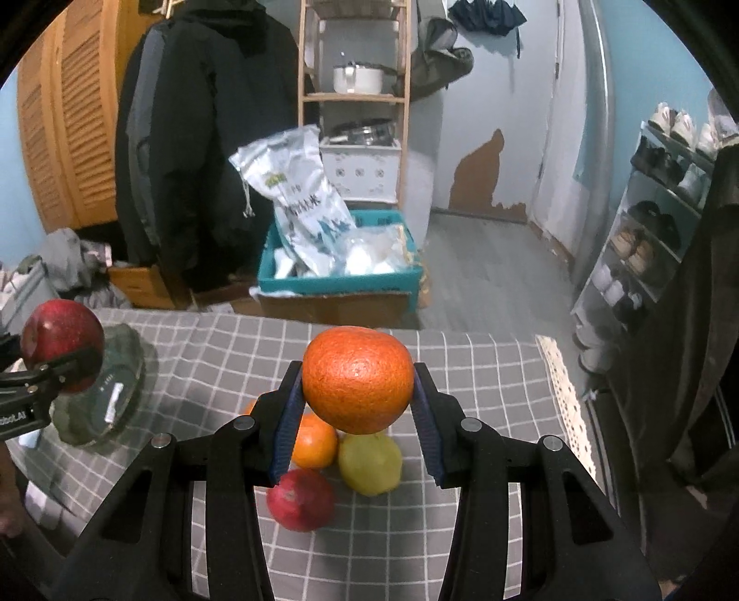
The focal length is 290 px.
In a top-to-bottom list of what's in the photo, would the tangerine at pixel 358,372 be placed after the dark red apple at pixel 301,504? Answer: No
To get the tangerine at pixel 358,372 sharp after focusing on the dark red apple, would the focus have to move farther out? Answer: No
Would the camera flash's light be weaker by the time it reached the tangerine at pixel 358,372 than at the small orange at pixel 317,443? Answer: No
